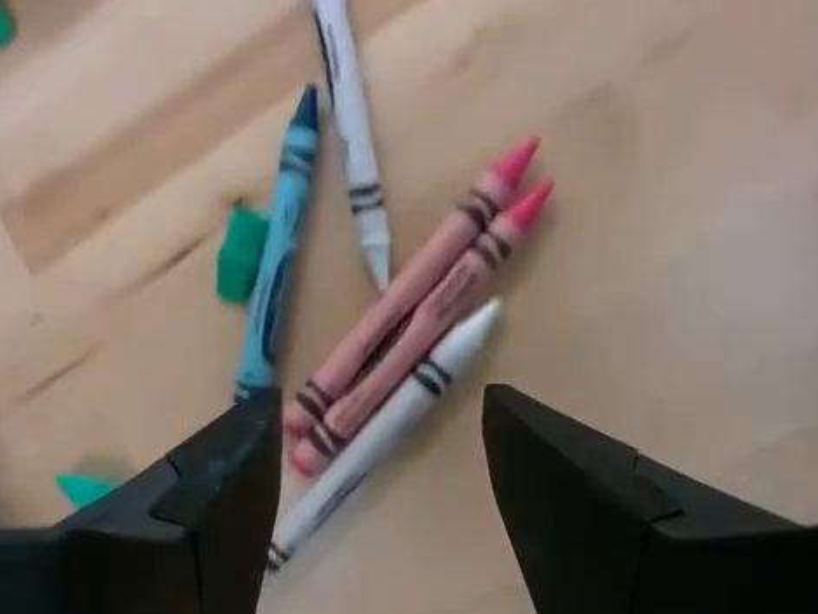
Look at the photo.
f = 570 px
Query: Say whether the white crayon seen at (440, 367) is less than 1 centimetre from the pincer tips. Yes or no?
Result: No
